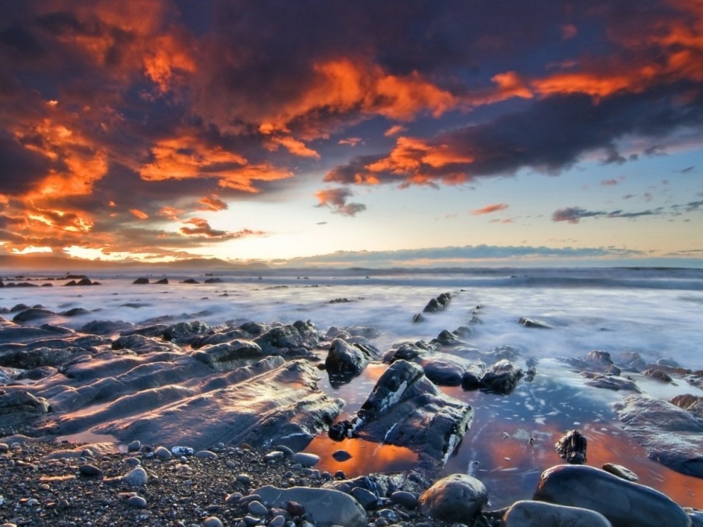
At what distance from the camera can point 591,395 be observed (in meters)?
5.64

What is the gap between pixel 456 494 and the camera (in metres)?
3.01

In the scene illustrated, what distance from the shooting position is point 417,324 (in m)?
11.7

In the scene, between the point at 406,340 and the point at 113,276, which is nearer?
the point at 406,340

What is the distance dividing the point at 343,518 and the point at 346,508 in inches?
2.6

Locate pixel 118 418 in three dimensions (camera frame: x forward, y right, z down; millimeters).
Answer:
(4770, -2676, 1778)

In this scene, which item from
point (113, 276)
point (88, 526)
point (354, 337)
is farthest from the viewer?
point (113, 276)

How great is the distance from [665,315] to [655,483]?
485 inches

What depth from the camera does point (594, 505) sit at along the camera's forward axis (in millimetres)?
2805

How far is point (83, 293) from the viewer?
23.3 m

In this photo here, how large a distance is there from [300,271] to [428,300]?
48954 millimetres

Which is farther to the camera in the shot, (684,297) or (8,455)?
(684,297)

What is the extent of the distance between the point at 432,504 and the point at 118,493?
2.27 m

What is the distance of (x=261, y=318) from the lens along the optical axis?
13.7 metres

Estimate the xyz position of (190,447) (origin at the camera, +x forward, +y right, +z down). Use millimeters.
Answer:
(3998, -1555, 1773)

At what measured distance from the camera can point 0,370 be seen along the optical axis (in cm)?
645

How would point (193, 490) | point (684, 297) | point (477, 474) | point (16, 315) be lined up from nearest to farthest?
point (193, 490) < point (477, 474) < point (16, 315) < point (684, 297)

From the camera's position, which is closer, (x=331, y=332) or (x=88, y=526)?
(x=88, y=526)

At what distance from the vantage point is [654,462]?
3926mm

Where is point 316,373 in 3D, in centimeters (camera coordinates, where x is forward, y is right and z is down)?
(689, -58, 183)

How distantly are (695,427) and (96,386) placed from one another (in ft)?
23.5

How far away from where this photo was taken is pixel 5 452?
3.70 metres

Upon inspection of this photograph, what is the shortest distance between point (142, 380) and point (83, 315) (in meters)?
10.1
